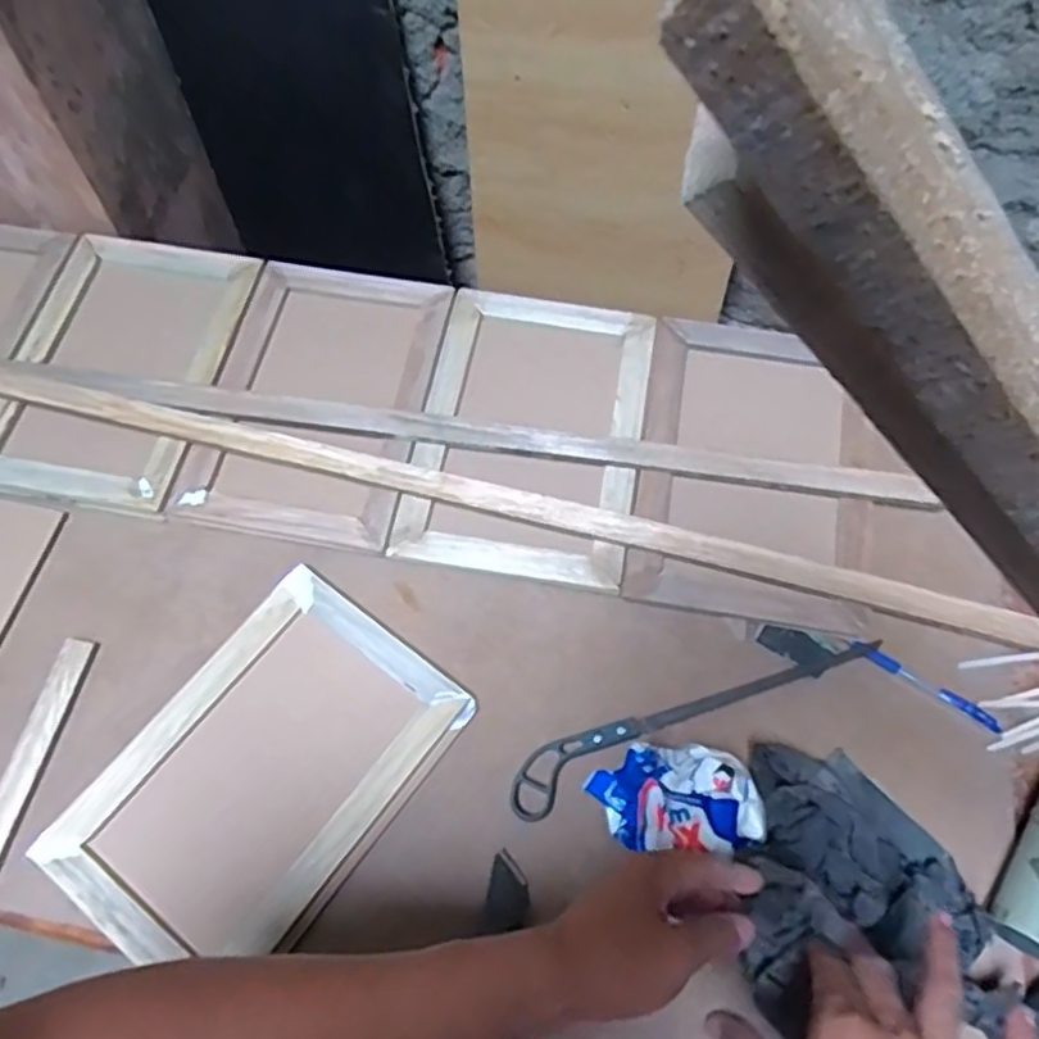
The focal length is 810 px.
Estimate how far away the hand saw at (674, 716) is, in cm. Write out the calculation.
Opposite edges: (516, 817), (865, 641)
Actual size across the view ≈ 32.0 cm
Apparent size = √((865 - 516)² + (817 - 641)²) = 391 px
Distance from the camera = focal length · actual size / apparent size = 810 · 32.0 / 391 = 66.3 cm
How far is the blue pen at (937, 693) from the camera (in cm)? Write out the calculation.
Opposite edges: (870, 652), (1002, 729)
Actual size across the view ≈ 12.5 cm
Apparent size = √((1002 - 870)² + (729 - 652)²) = 153 px
Distance from the camera = focal length · actual size / apparent size = 810 · 12.5 / 153 = 66.2 cm
